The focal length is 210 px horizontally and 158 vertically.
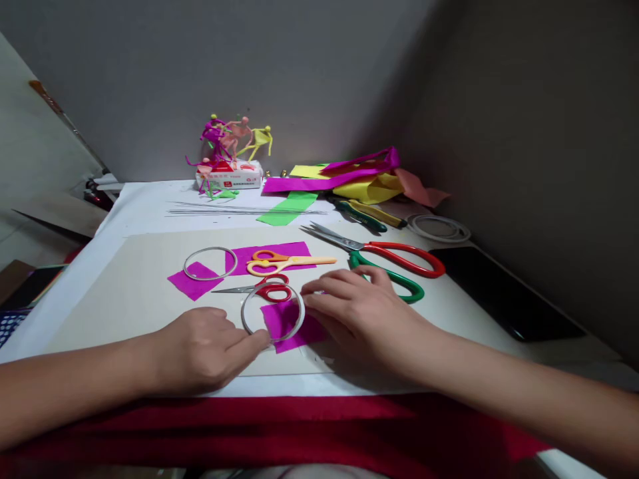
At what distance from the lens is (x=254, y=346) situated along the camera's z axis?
0.556 feet

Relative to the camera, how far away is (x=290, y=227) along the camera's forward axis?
1.291ft

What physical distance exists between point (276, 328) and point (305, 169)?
49.5 cm

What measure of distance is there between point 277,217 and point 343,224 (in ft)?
0.427

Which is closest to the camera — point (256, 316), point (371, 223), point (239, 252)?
point (256, 316)

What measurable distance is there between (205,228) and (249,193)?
0.190 m

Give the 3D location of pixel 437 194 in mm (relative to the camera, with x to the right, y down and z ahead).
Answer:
(222, -117, 486)

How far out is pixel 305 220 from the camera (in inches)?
16.47

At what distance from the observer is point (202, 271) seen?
278 millimetres

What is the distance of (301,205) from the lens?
472 millimetres

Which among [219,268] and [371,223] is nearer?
[219,268]

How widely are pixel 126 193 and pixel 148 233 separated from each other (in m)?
0.271

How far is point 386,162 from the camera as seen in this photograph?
1.440ft

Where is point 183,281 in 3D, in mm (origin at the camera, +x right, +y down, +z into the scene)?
(-192, 81, 261)

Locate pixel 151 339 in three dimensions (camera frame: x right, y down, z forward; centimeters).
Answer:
(-14.3, 11.6, 14.8)

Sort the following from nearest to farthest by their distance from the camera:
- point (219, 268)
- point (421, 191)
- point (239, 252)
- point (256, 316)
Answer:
point (256, 316) → point (219, 268) → point (239, 252) → point (421, 191)

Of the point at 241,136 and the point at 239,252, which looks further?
the point at 241,136

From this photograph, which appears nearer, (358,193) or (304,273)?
(304,273)

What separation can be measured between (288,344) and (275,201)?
37.9 centimetres

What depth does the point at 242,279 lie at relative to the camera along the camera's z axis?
27.9cm

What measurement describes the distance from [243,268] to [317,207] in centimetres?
25.5

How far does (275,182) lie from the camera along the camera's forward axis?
0.507m

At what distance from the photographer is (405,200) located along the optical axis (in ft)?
1.729
